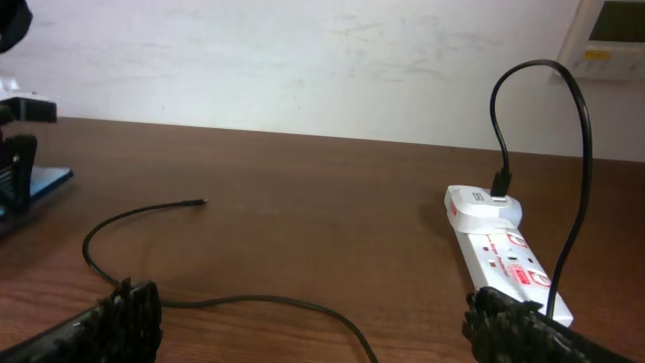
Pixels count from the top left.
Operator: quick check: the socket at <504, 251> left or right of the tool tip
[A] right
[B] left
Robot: A
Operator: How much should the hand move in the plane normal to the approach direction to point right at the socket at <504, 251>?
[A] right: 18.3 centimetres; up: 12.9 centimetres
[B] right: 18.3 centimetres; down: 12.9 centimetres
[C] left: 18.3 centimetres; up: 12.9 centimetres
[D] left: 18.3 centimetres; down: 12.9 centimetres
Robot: B
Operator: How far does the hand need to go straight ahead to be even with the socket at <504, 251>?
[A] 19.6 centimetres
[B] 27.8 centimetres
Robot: A
